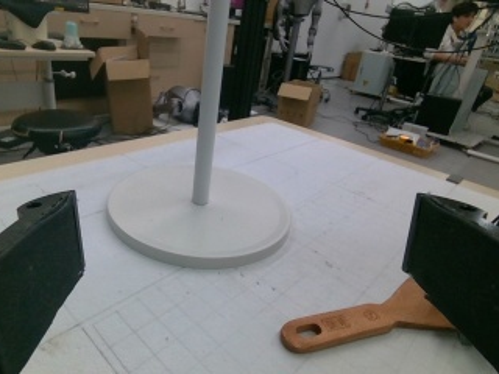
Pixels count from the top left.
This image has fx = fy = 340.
Prompt: To be placed on the brown wooden handle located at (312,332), does the smooth white stand located at (194,229) have to go down or up in the frame?
Response: down

Prompt: Please say whether the brown wooden handle is narrow enough for gripper fingers that open to 2.3 inches. (yes/no)
Response: yes

Prompt: To end up at the smooth white stand located at (194,229), should the brown wooden handle be nudged left or right?
Response: left

